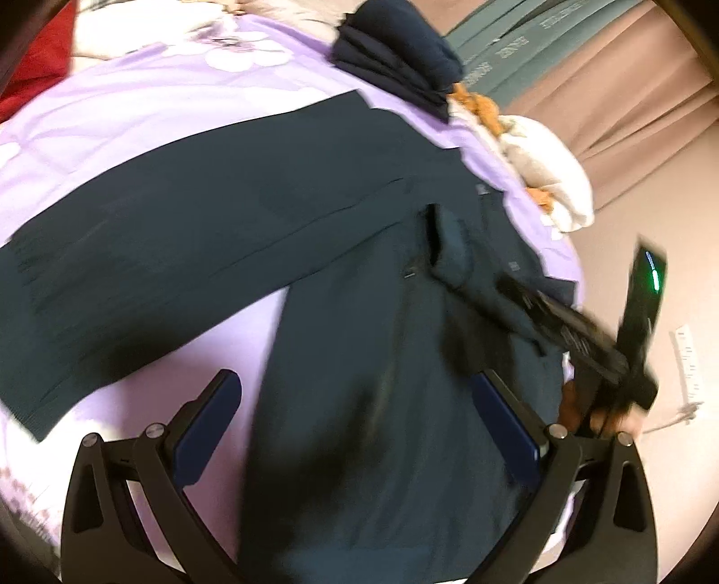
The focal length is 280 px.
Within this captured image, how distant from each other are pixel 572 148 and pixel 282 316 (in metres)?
1.64

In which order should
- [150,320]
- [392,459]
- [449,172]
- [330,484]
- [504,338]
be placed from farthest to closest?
[449,172] → [504,338] → [392,459] → [330,484] → [150,320]

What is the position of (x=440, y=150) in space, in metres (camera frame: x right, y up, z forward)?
(0.156, 0.279, 0.474)

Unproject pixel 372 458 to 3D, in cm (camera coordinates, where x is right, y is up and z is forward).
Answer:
(0.9, -11.6, 17.0)

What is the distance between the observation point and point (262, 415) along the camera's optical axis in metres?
0.15

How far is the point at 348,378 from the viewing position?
187mm

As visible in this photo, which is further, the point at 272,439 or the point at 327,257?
the point at 327,257

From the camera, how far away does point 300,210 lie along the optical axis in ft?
0.68

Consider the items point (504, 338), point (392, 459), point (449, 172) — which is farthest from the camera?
point (449, 172)

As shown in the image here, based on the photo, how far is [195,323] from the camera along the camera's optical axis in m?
0.14

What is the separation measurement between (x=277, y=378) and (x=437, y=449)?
0.484 feet

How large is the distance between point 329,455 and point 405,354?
0.345 feet

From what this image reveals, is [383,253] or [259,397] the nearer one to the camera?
[259,397]

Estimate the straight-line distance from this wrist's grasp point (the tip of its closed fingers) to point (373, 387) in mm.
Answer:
75

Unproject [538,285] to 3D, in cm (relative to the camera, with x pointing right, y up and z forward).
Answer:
(14.9, 0.7, 19.7)

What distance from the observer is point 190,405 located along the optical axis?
2.99 inches

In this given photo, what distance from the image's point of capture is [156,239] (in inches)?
5.26

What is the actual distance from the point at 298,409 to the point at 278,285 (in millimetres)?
83

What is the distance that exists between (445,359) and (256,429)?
0.18 m

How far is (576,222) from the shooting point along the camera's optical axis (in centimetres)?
76.3

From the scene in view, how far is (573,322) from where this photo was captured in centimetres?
16.5

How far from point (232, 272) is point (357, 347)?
10.3 cm

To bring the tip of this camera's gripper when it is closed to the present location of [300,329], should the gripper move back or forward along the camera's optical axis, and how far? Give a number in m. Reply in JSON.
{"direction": "forward", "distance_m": 0.049}

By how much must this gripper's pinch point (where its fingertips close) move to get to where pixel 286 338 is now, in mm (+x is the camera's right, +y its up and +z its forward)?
(-47, 6, 41)

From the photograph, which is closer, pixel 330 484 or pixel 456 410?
pixel 330 484

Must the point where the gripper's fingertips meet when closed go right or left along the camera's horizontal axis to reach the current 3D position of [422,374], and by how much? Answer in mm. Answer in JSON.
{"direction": "right", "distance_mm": 53}

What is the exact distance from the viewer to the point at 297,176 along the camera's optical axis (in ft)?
0.72
